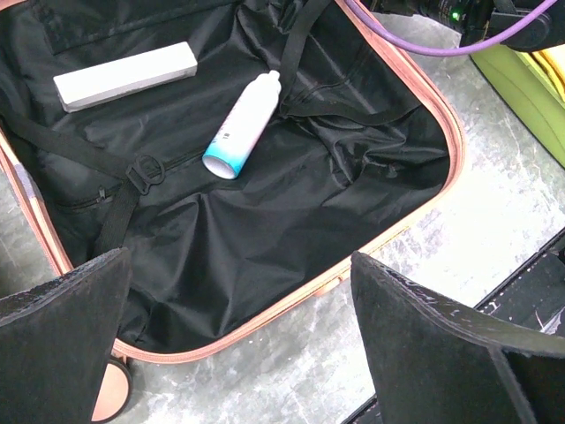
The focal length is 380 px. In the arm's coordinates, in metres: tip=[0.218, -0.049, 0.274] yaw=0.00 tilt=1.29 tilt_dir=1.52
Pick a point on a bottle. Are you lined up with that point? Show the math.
Bottle: pixel (235, 139)
Going straight down, the gripper lands at: (203, 323)
Offset right in the picture ≈ 0.023 m
Offset up in the picture ≈ 0.202 m
Picture right, in the arm's axes = (cos(yaw), sin(yaw)) = (cos(0.00), sin(0.00)) = (1.000, 0.000)
Picture up, in the arm's axes = (-sin(yaw), cos(yaw)) = (0.000, 1.000)
Move = offset right × picture right + offset up × picture up = 0.023 × (1.000, 0.000) + 0.202 × (0.000, 1.000) = (0.023, 0.202) m
New position = tip + move = (0.218, -0.049) + (0.023, 0.202) = (0.241, 0.153) m
Distance to move = √(0.023² + 0.202²) = 0.203 m
Lined up (within 0.02 m)? 0.203 ≥ 0.02, so no
